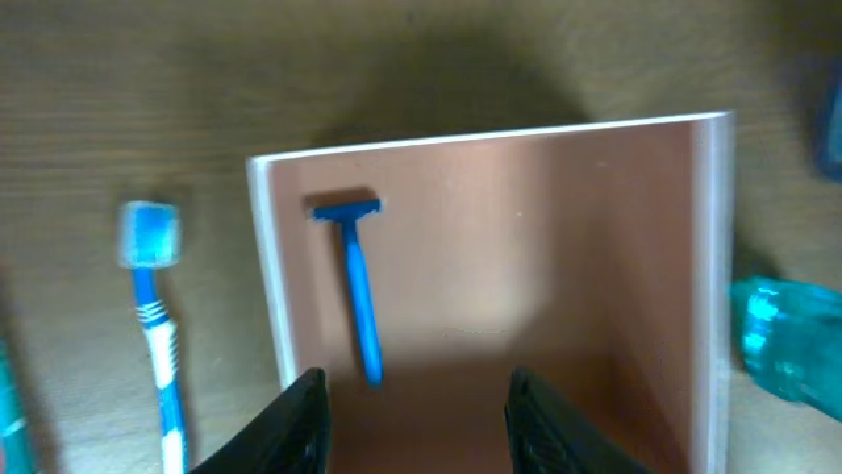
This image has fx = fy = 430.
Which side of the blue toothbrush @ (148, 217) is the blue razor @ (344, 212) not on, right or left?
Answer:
left
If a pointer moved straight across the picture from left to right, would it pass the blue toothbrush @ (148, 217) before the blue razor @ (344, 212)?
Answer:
yes
